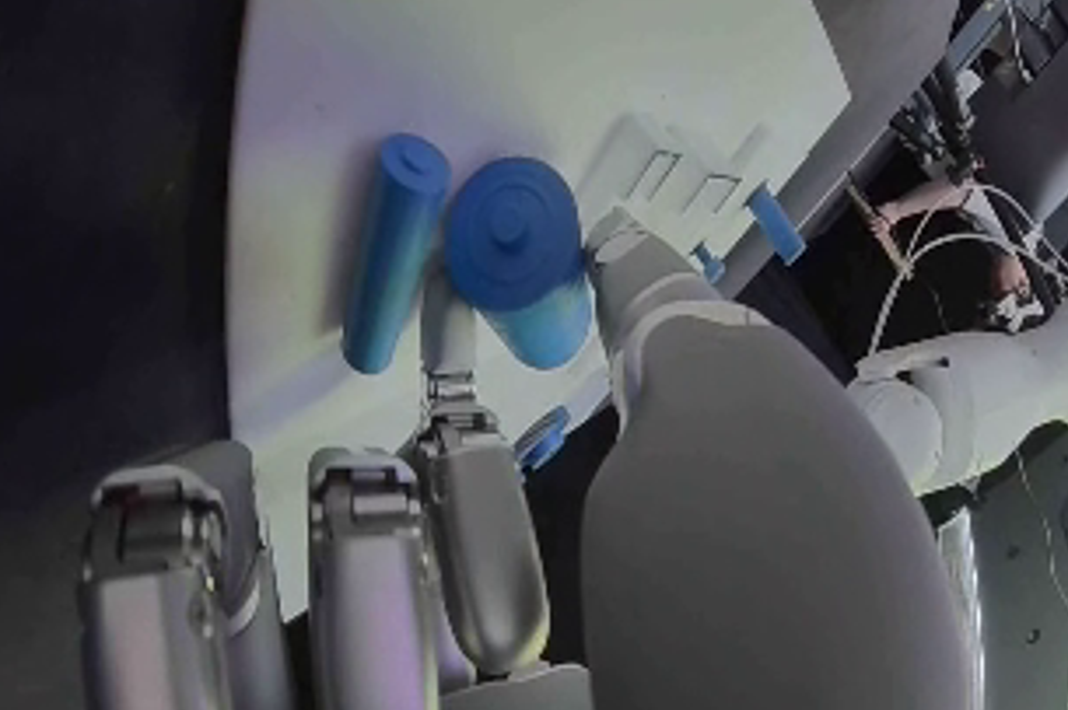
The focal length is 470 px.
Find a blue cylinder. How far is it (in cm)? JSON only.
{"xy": [407, 190], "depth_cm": 7.7}
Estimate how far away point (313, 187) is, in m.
0.078
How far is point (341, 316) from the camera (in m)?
0.112
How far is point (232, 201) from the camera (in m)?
0.067
